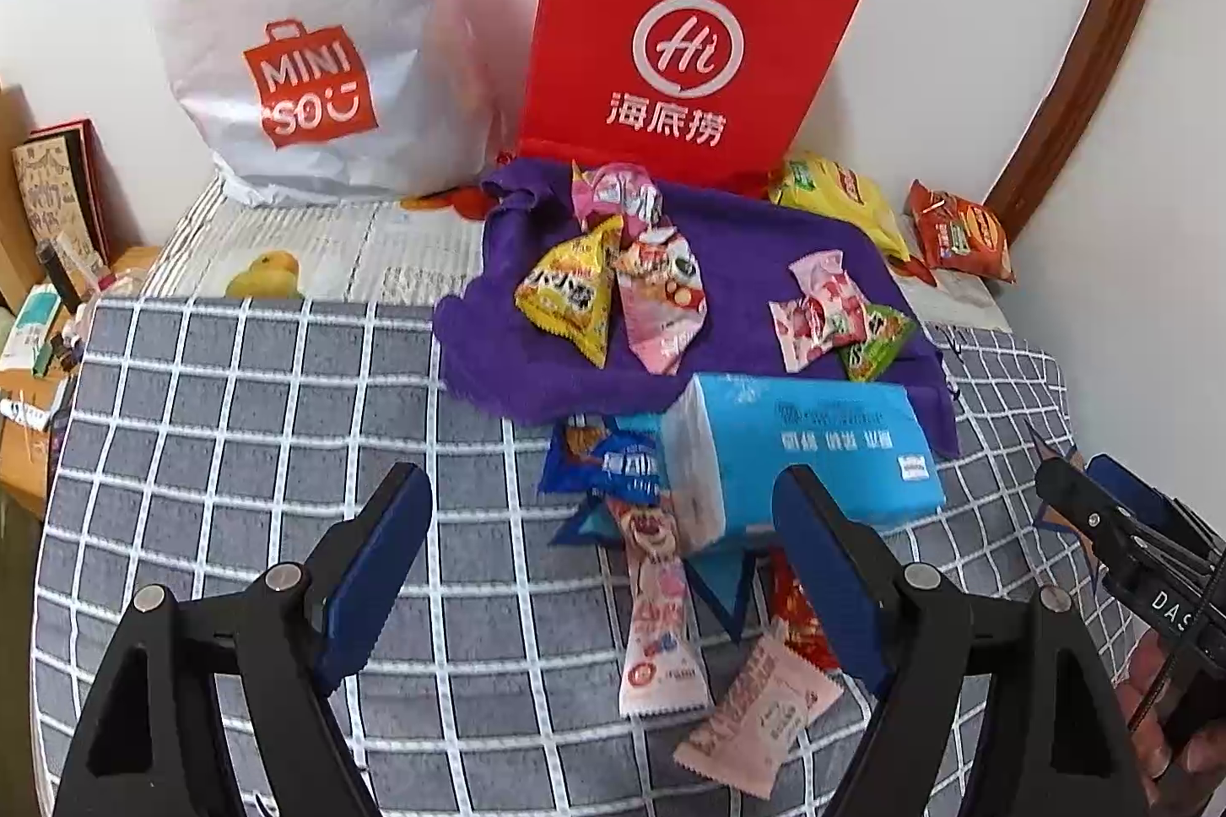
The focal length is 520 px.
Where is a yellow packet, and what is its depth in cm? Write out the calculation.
Pixel: (574, 291)
Edge pixels: (524, 280), (612, 291)
Span in the image = sqrt((612 - 524)^2 + (291 - 280)^2) = 89 px
Actual span ≈ 5.4 cm
Depth = focal length * actual span / span in the image = 520 * 5.4 / 89 = 31.6 cm
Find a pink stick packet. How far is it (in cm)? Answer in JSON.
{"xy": [661, 625], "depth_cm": 20.7}
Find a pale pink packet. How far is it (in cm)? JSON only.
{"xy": [758, 716], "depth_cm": 18.4}
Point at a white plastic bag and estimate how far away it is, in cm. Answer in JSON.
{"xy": [306, 26], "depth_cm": 24.4}
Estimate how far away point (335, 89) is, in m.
0.290
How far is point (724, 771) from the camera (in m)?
0.169
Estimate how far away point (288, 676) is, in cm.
4.8
